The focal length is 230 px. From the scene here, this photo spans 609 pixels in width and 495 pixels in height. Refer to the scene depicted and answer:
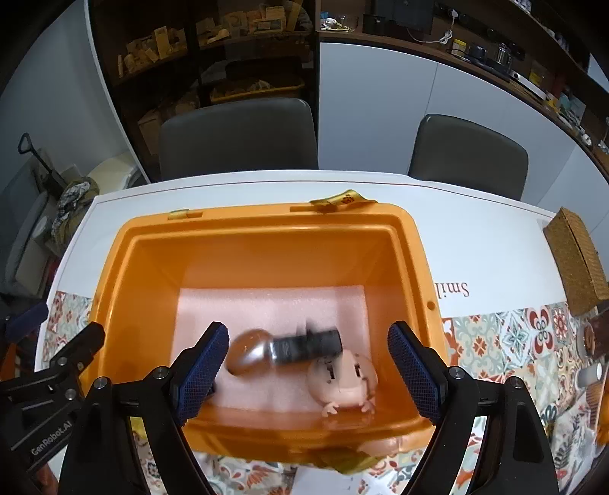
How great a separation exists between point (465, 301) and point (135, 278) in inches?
17.43

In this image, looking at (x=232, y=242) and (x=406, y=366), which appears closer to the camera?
(x=406, y=366)

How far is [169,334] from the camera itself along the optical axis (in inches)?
10.26

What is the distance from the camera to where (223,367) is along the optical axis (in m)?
0.255

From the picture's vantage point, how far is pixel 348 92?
61.1cm

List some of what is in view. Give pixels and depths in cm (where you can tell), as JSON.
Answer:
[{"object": "dark ribbed cylinder", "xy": [289, 348], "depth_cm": 23.4}, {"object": "pale pink foam liner", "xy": [267, 305], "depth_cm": 29.4}, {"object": "woven brown basket", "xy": [575, 259]}]

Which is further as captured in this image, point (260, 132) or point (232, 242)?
point (260, 132)

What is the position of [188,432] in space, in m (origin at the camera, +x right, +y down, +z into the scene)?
(-0.080, 0.114, 0.111)

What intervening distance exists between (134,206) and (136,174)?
84.3 centimetres

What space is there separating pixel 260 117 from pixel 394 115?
52.6 cm

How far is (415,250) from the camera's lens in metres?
0.175

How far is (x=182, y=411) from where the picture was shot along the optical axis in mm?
61

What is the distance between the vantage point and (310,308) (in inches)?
11.45

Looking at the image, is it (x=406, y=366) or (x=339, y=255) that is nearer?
(x=406, y=366)

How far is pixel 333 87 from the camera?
23.45 inches

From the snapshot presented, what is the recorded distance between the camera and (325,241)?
218 millimetres

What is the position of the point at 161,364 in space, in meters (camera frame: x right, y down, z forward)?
(-0.182, 0.127, 0.232)

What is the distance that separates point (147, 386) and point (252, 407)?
0.211 meters
